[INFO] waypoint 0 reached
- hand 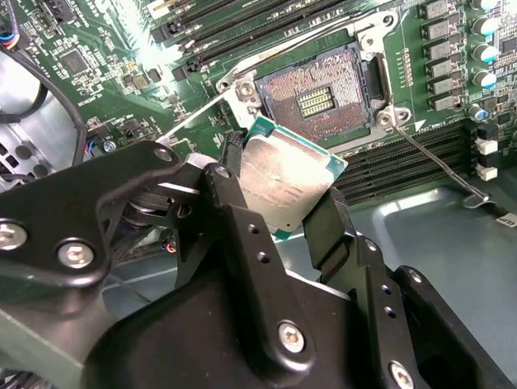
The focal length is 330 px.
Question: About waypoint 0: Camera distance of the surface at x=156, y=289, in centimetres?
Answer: roughly 26.3 cm

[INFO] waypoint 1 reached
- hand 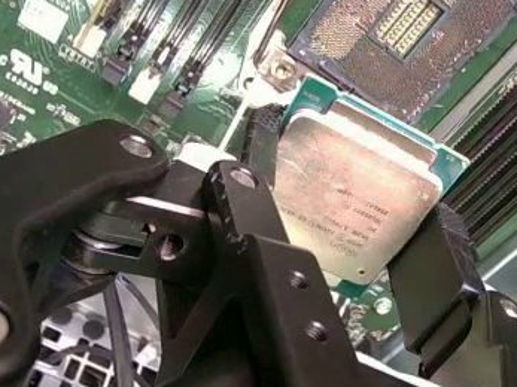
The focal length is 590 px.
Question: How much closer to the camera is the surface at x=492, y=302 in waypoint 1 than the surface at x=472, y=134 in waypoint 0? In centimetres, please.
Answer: 7.4 cm

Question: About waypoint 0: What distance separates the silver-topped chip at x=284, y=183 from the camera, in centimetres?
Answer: roughly 15.0 cm

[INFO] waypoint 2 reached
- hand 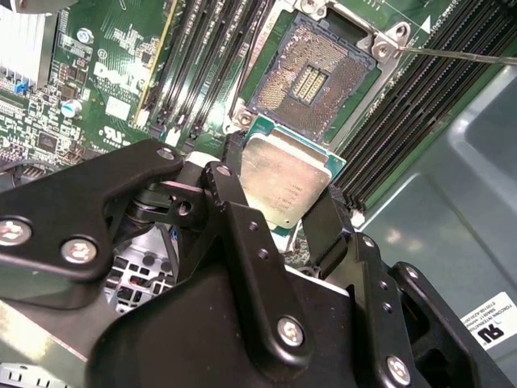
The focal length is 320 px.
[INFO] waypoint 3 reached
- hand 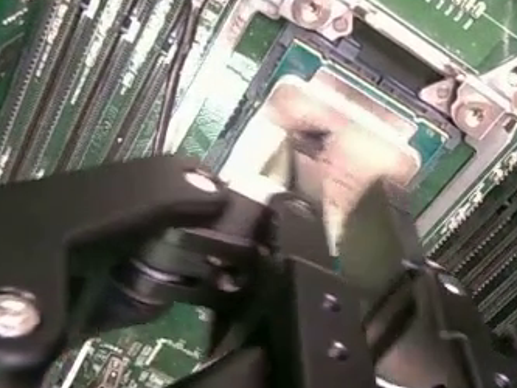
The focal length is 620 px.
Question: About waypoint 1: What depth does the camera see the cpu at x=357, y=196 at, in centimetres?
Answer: roughly 14.6 cm

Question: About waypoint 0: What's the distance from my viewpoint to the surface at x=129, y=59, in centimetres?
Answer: roughly 18.3 cm

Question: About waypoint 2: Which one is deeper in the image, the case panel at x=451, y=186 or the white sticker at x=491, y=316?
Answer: the case panel

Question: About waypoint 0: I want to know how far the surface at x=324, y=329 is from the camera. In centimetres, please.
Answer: roughly 7.8 cm

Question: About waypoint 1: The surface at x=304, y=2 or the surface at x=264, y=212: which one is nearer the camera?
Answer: the surface at x=264, y=212

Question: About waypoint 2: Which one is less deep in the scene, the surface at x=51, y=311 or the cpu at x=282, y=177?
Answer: the surface at x=51, y=311

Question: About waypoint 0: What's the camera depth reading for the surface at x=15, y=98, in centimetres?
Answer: roughly 20.8 cm

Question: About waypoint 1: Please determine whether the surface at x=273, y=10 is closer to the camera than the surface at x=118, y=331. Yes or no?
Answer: yes

